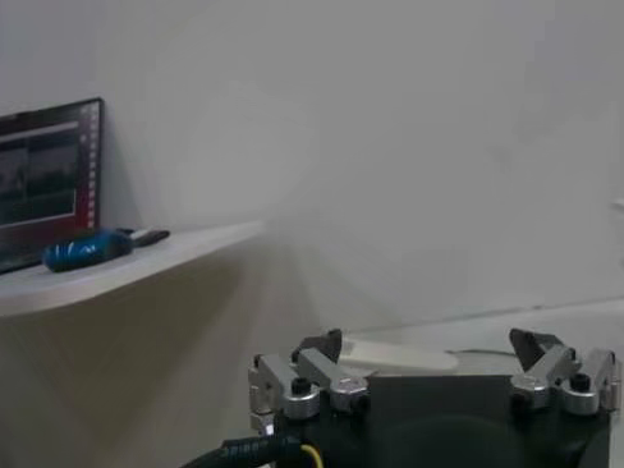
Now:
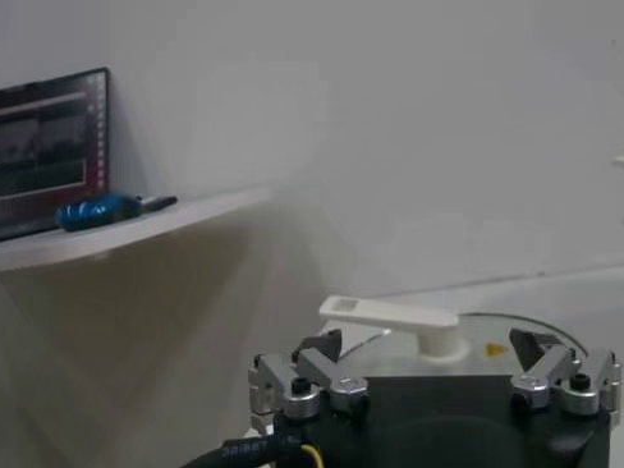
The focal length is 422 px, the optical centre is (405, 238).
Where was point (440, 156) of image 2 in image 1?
[436, 189]
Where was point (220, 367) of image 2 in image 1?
[210, 401]
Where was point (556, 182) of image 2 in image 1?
[552, 215]
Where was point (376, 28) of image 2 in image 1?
[372, 63]
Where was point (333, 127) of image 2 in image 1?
[328, 159]
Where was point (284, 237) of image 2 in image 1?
[278, 268]
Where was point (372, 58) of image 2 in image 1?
[368, 91]
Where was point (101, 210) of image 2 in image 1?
[91, 249]
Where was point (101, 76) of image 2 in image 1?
[95, 106]
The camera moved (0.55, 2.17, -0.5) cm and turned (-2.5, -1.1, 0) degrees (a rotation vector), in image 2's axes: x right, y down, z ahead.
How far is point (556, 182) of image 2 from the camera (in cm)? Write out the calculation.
In image 1: (552, 215)
Lens distortion: small
With the camera's turn undone = (552, 215) rotated by (2.5, 1.1, 0) degrees = (562, 196)
Parallax in y = 196 - 182 = 14 px
Pixels from centre = 196 - 238 = -42 px
Depth = (focal length × move down - pixels from centre × move ahead) / parallax = (422 × 2.17 - (-42) × (-0.5)) / 14 = (915.74 - 21) / 14 = 894.74 / 14 = 63.9 cm
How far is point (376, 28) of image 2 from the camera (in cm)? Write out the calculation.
In image 1: (372, 63)
Lens distortion: small
With the camera's turn undone = (372, 63) rotated by (2.5, 1.1, 0) degrees = (380, 41)
Parallax in y = 41 - 28 = 13 px
Pixels from centre = 41 - 238 = -197 px
Depth = (focal length × move down - pixels from centre × move ahead) / parallax = (422 × 2.17 - (-197) × (-0.5)) / 13 = (915.74 - 98.5) / 13 = 817.24 / 13 = 62.9 cm
